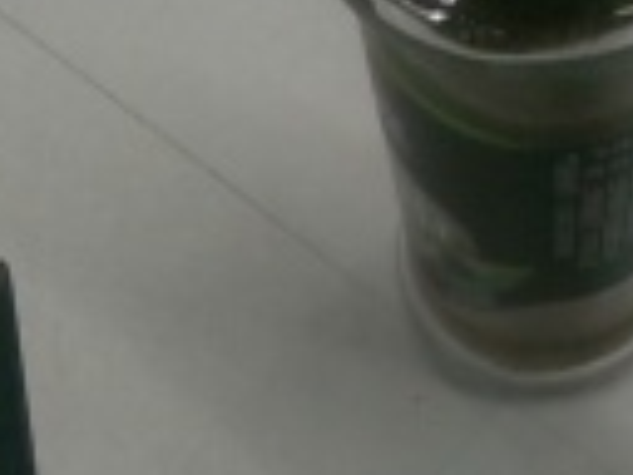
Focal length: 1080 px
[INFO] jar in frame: true
